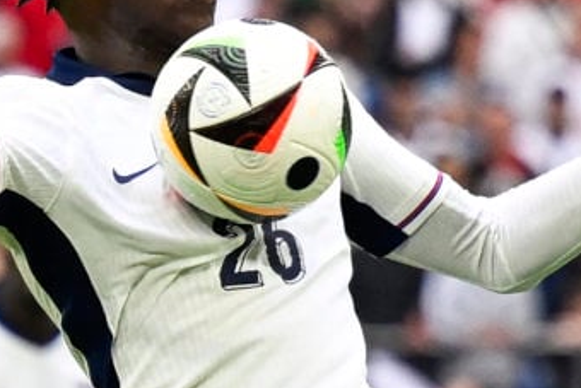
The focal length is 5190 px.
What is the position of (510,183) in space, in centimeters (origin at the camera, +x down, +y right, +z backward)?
(-5, 109, -2582)

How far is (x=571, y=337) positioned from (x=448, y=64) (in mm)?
5140

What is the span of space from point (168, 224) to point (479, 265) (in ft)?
3.37

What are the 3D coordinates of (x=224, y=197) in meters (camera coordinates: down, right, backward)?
(0.01, -0.13, -10.05)

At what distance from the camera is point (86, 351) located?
10.6 metres

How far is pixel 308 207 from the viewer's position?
419 inches

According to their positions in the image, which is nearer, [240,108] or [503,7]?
[240,108]

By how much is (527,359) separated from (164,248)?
13557 millimetres

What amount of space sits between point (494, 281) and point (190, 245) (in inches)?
41.1

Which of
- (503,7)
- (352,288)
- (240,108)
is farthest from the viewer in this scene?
(503,7)

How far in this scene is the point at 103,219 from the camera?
10376mm

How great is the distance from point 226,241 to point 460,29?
18.8m

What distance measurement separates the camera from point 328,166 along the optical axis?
10102 mm

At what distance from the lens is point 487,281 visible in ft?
36.6

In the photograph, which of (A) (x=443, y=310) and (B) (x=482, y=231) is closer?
(B) (x=482, y=231)

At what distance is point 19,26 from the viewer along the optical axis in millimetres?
27736

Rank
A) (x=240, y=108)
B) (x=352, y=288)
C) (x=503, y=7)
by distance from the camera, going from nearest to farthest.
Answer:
(x=240, y=108)
(x=352, y=288)
(x=503, y=7)

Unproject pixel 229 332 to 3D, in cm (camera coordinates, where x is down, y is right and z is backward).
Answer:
(27, -12, -1024)

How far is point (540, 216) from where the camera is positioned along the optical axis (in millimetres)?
10980

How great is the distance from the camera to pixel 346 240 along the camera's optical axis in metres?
10.8

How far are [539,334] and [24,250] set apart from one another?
1351cm

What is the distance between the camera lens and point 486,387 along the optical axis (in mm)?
23596

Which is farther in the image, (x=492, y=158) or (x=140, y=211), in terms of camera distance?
(x=492, y=158)
